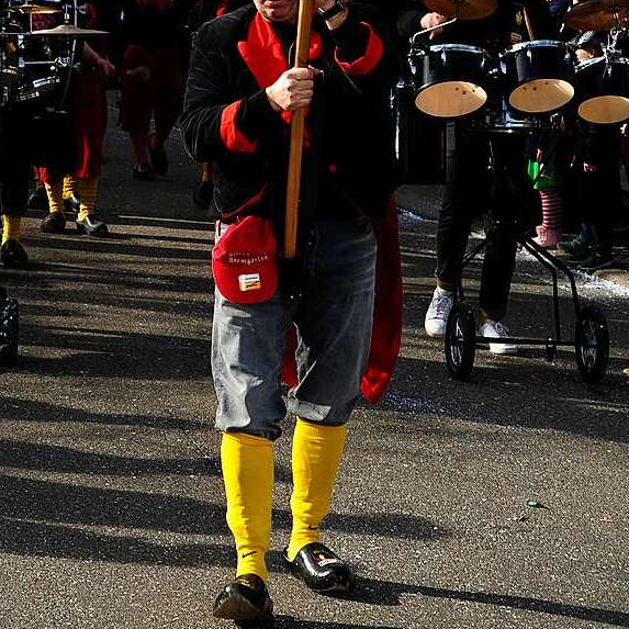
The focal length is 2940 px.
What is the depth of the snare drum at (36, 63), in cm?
1469.0
